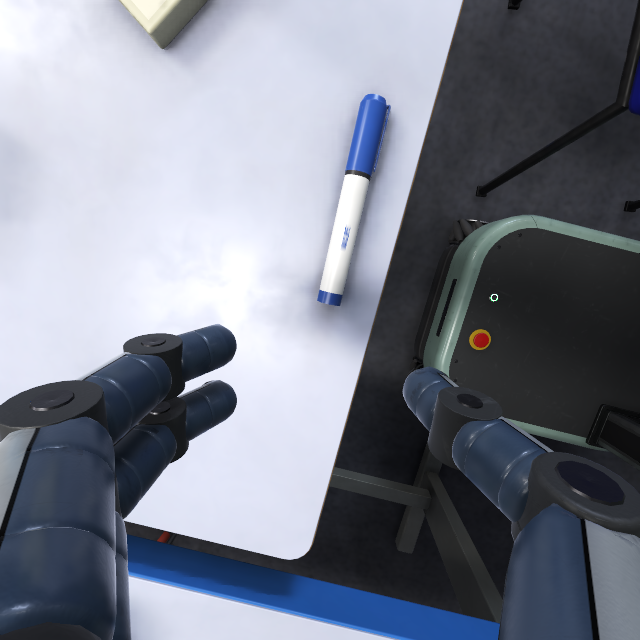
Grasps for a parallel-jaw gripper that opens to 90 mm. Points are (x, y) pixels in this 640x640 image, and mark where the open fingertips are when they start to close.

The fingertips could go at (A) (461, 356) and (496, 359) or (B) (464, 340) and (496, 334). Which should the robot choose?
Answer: B

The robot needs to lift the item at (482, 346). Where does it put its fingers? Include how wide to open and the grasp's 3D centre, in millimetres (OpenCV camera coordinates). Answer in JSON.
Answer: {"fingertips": [[463, 339], [498, 339]], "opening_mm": 78, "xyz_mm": [361, 44, 749]}

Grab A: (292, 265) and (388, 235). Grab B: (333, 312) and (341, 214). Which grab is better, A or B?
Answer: A

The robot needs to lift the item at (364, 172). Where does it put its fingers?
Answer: [[322, 200], [377, 214]]

